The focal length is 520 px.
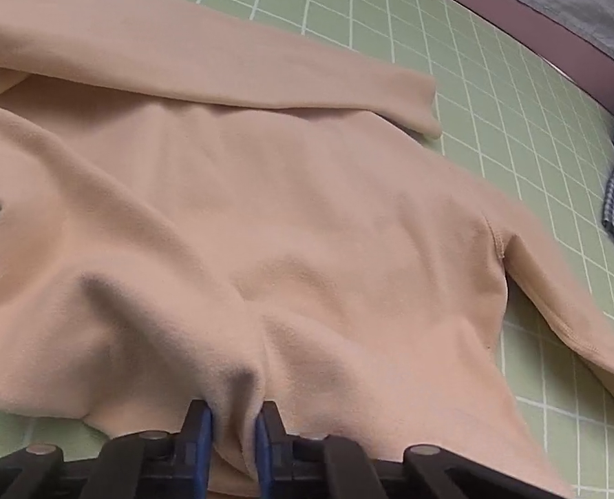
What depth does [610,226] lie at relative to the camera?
42.1cm

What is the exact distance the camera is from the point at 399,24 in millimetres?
423

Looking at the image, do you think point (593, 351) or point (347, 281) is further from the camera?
point (593, 351)

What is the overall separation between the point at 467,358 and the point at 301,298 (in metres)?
0.095

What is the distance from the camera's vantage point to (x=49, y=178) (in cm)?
16.3

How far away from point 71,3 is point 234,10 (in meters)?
0.128

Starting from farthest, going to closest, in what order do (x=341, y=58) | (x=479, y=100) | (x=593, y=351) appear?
(x=479, y=100)
(x=341, y=58)
(x=593, y=351)

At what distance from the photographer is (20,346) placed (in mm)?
133

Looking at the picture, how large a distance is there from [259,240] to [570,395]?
227 millimetres

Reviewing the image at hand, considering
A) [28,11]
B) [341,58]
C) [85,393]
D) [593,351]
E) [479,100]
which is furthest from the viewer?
[479,100]

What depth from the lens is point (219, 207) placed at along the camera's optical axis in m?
0.223

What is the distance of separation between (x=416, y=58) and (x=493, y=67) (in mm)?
123

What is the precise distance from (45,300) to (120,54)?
0.135 meters

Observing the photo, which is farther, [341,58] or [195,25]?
[341,58]

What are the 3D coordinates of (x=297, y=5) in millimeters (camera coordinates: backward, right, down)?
(-364, -2, -188)

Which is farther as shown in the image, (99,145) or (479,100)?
(479,100)

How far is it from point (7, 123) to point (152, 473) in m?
0.145

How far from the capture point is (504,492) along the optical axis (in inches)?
3.11

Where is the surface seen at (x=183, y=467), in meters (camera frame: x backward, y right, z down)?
(-0.090, -0.023, 0.042)

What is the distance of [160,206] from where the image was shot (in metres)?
0.209

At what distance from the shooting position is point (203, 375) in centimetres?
13.0

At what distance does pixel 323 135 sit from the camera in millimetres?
262

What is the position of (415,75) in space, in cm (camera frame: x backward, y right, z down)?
(-33.1, 7.6, -11.8)
